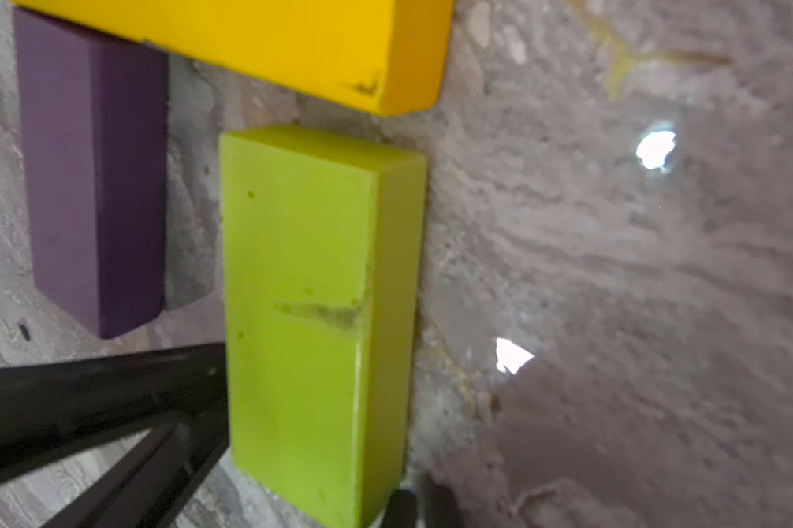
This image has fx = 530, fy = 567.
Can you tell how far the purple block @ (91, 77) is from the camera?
around 9.5 cm
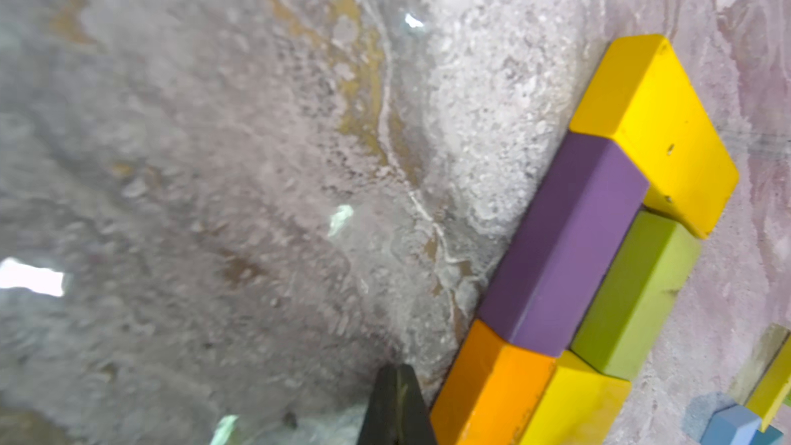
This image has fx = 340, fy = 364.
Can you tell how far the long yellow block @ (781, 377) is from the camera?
around 30.8 cm
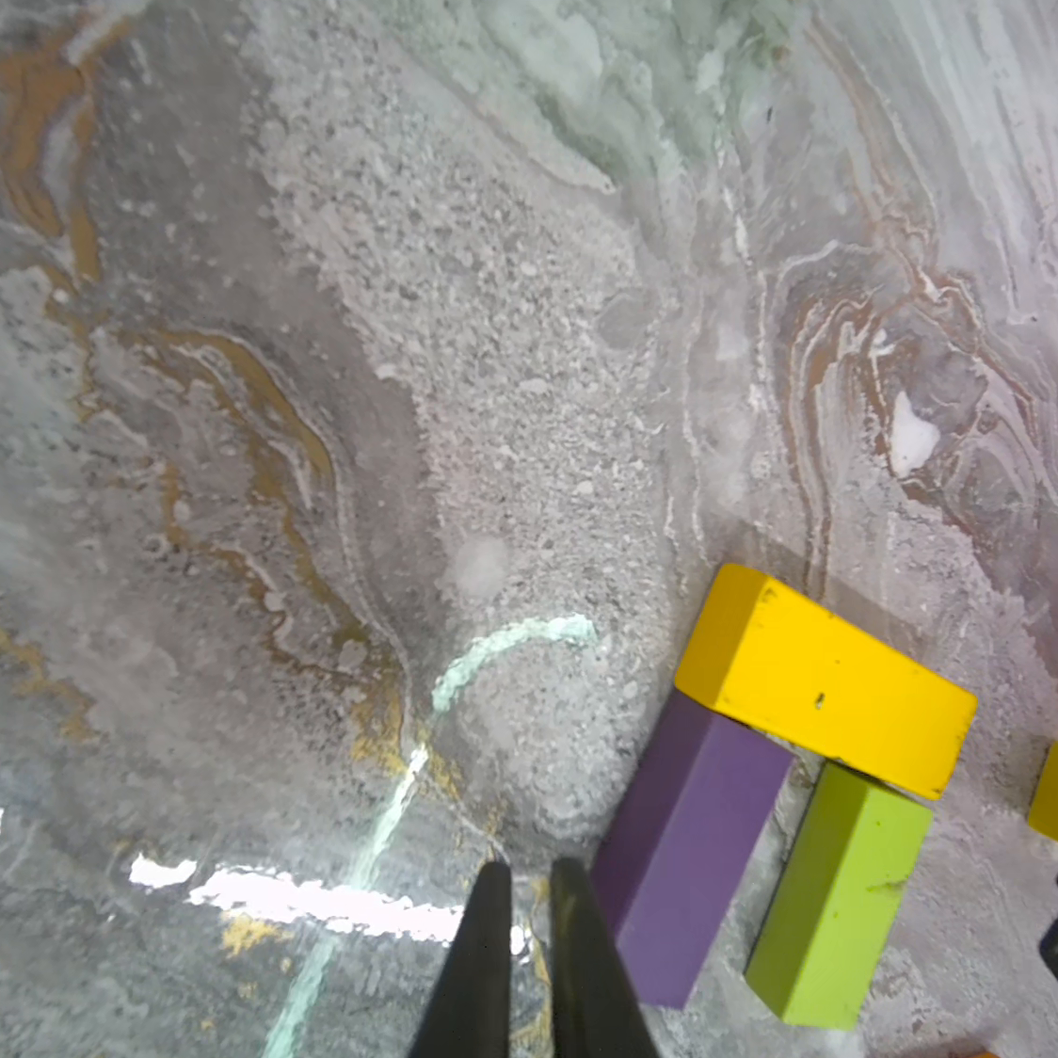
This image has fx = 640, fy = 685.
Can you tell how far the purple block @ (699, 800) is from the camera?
around 13.7 cm
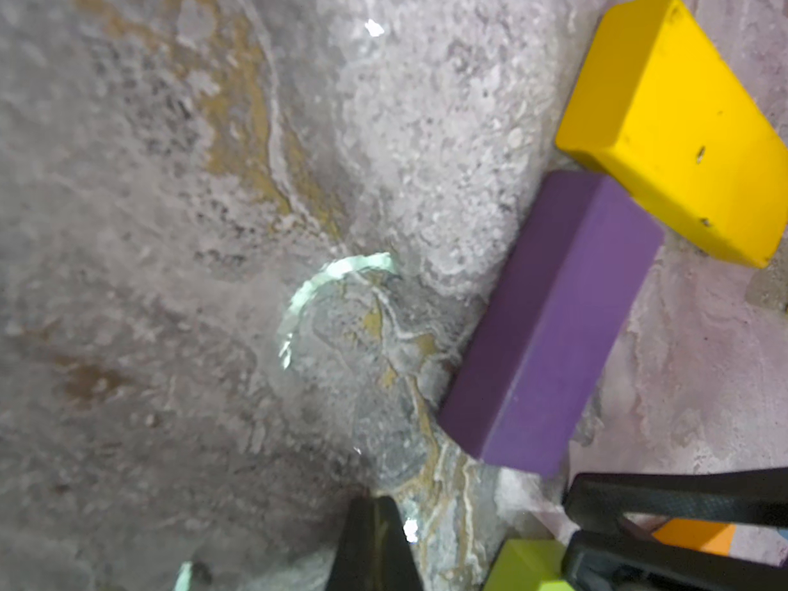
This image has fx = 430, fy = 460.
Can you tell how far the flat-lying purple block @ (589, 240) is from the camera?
around 8.7 cm
